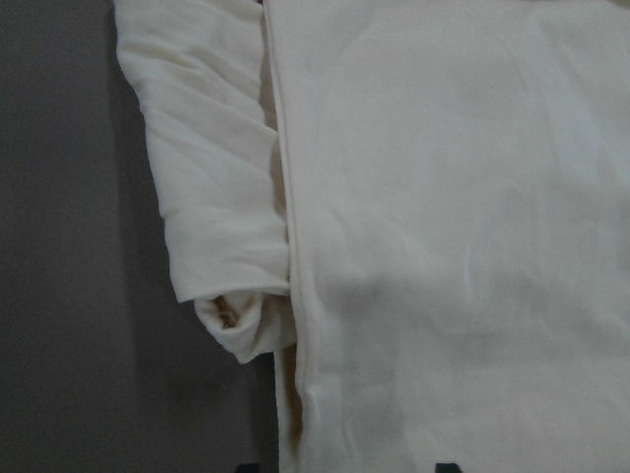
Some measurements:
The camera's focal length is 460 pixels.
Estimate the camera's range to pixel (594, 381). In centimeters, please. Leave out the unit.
18.6
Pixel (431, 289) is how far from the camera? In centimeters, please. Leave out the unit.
16.6
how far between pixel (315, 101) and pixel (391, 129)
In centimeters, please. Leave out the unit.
3.3
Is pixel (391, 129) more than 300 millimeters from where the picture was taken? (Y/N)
N.
